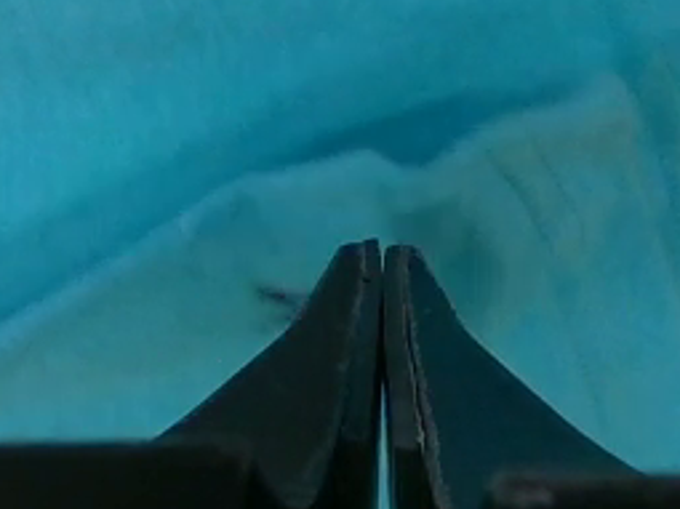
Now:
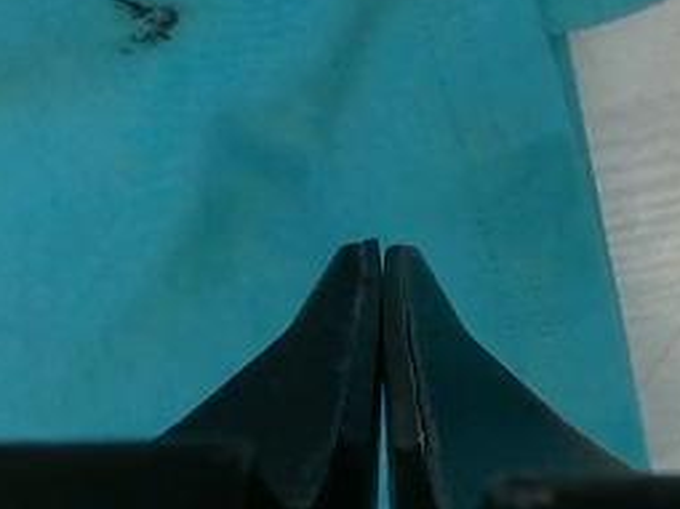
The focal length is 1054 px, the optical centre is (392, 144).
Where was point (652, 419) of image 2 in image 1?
out of view
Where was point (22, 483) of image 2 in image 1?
on the gripper
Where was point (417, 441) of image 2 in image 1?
on the gripper
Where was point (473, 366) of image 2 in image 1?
on the gripper
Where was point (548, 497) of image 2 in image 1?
on the gripper
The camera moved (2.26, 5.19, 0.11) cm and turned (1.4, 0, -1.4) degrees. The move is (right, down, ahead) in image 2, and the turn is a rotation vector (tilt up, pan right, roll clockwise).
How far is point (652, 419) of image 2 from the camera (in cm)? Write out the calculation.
In image 1: out of view, so can't triangulate
Depth ≈ 19.9 cm
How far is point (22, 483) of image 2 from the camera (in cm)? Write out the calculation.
In image 1: it moves with the camera, so can't triangulate
Depth ≈ 3.4 cm
